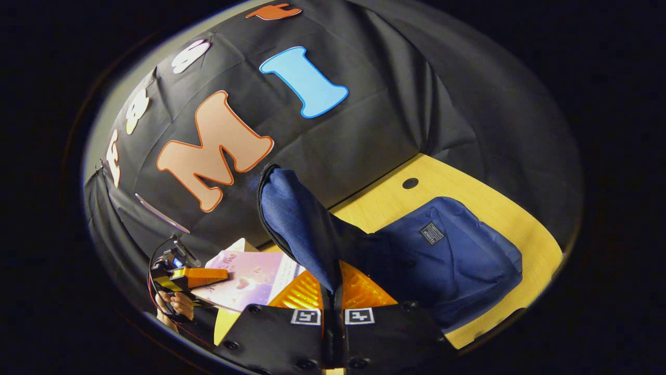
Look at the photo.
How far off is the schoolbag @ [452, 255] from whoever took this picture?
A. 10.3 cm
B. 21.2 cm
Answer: B.
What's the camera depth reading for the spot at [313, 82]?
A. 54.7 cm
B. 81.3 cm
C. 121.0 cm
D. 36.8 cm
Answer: D.
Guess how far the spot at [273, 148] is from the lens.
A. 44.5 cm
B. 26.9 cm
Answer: A.
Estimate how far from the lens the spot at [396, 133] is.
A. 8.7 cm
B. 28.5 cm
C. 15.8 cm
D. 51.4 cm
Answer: D.
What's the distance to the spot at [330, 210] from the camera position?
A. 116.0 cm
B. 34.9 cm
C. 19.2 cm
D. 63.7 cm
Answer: D.
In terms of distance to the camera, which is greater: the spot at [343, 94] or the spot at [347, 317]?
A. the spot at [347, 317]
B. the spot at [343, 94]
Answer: B.
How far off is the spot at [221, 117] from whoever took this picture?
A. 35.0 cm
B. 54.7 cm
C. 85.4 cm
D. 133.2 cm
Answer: A.
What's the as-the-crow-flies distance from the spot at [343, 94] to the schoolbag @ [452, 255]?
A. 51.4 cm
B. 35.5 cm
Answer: A.
